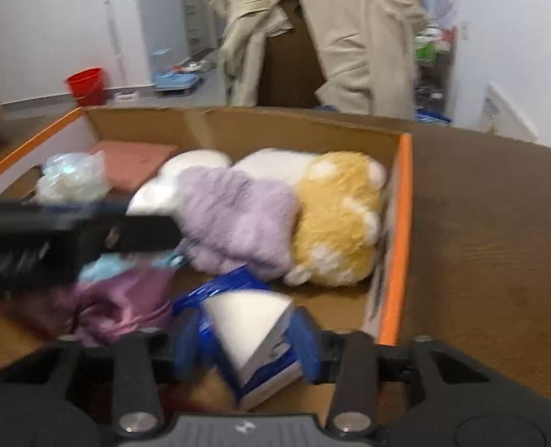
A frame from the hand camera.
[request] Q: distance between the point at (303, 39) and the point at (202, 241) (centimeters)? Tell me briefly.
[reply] The distance of the point at (303, 39) from the point at (202, 241) is about 80.9 cm.
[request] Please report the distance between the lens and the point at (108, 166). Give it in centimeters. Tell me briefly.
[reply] The point at (108, 166) sits 31.1 cm from the camera.
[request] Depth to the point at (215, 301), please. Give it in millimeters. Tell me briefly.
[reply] Along the camera's viewing axis, the point at (215, 301) is 176 mm out.
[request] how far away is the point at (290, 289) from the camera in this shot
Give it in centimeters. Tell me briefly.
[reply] Seen from the camera, the point at (290, 289) lies at a depth of 23.7 cm.
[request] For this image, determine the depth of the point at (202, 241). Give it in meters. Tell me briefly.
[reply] From where the picture was taken, the point at (202, 241) is about 0.234 m away.
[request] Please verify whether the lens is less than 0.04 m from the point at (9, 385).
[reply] No.
